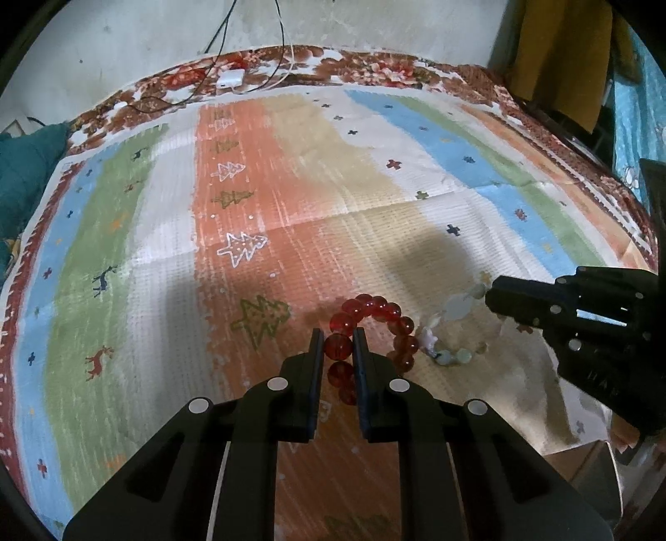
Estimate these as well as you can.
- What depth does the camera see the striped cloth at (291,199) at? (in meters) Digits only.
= 0.237
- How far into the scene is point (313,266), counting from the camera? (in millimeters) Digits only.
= 193
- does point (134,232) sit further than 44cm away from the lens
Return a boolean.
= False
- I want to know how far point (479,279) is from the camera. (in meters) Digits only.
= 0.200
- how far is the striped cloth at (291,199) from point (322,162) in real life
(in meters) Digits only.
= 0.083
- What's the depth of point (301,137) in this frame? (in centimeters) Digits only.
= 32.0
